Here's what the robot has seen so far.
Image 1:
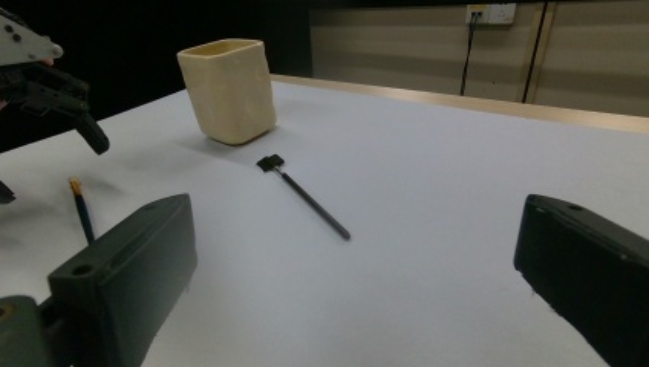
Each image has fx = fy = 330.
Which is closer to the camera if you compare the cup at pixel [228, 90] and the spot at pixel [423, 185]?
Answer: the spot at pixel [423, 185]
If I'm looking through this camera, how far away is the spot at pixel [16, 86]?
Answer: 11in
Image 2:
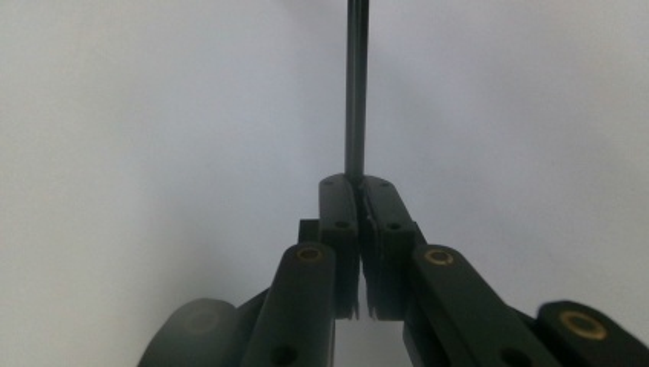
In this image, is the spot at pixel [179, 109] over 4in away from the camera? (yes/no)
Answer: yes
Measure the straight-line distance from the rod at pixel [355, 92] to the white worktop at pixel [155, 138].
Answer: 5in
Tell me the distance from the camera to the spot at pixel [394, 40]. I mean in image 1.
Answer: 59in
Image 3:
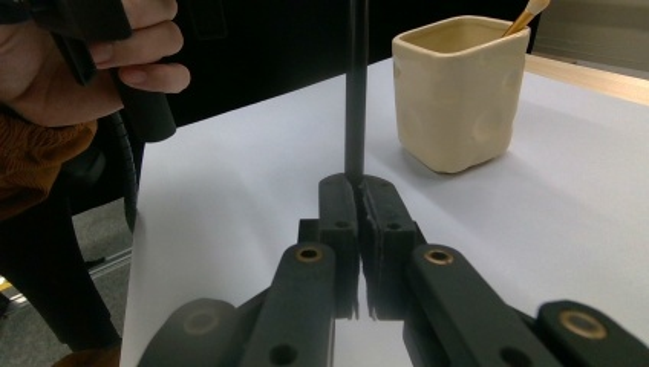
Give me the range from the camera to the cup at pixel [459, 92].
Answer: 10in
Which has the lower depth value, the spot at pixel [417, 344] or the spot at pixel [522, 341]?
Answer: the spot at pixel [522, 341]
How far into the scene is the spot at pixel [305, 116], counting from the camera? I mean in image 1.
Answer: 18in
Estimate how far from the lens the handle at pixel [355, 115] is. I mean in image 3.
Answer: 3in
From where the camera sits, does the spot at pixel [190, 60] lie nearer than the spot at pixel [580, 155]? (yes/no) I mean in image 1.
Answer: no
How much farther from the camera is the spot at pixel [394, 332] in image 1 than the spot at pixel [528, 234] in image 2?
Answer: 2in
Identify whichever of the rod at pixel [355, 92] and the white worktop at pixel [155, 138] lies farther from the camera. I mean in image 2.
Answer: the white worktop
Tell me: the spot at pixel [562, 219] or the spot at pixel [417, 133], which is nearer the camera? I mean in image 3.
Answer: the spot at pixel [562, 219]
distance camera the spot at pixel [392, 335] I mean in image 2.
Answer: 5in
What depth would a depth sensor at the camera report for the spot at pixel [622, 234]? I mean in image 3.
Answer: 8in
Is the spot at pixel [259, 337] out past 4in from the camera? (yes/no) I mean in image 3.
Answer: no
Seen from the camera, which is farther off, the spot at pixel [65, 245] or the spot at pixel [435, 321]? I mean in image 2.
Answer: the spot at pixel [65, 245]
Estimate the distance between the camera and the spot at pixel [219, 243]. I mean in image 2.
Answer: 6in
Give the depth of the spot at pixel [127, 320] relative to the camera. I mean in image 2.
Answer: 6in
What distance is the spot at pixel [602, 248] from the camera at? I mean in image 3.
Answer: 8in
